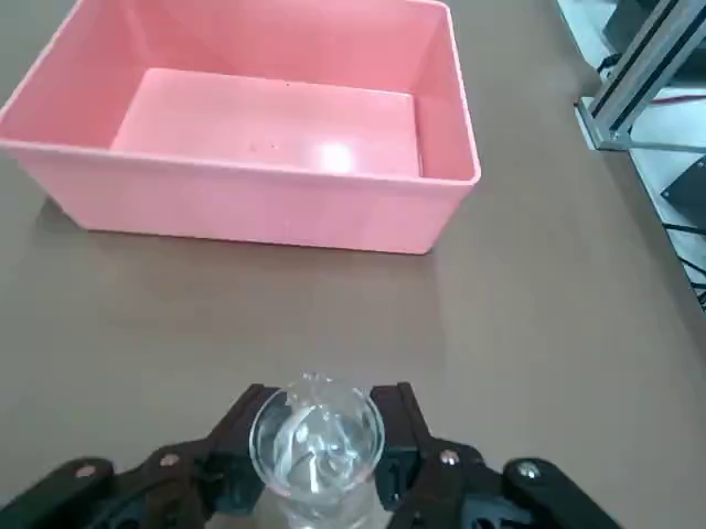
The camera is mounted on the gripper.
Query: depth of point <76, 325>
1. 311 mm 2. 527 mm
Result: 1
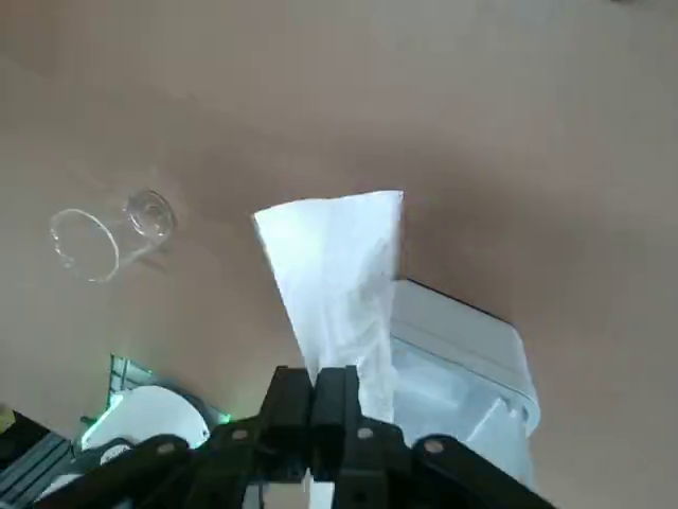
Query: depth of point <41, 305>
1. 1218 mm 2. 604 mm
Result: 2
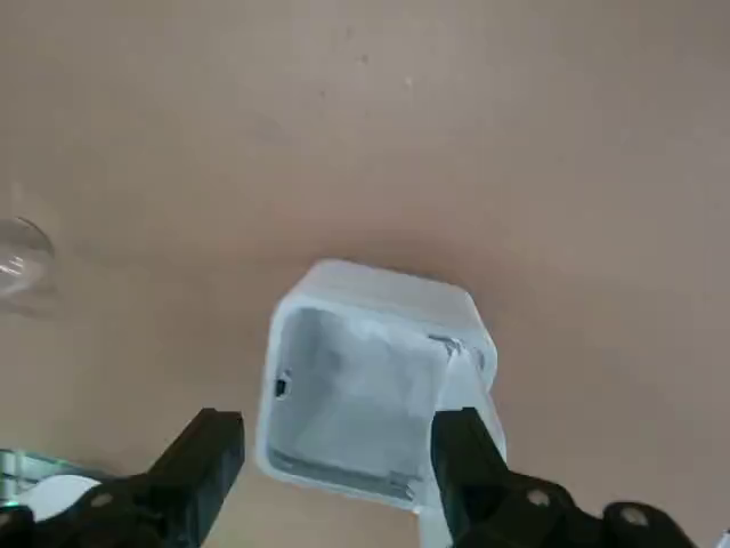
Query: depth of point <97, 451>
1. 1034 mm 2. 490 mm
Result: 2
